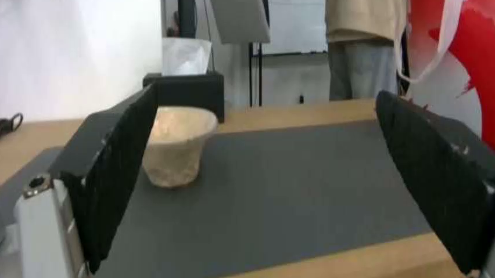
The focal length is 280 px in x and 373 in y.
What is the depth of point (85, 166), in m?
0.079
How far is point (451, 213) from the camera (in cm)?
8.7
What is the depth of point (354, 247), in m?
0.302
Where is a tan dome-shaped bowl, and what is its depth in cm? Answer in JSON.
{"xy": [182, 130], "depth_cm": 50.4}
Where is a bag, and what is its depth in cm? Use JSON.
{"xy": [465, 30], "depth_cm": 48.1}
